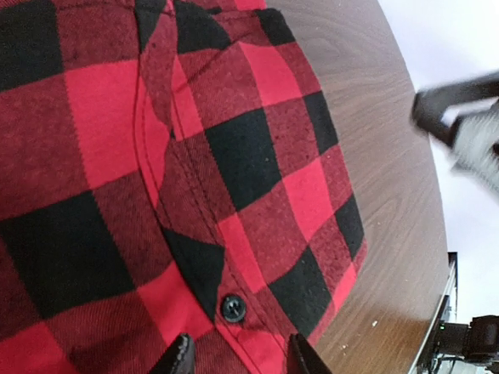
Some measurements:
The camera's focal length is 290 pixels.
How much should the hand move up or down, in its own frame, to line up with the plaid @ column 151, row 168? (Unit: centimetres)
up: 5.3 centimetres
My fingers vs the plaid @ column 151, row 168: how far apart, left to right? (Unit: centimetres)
left: 3.5 centimetres
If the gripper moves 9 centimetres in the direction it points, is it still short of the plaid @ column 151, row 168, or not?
no
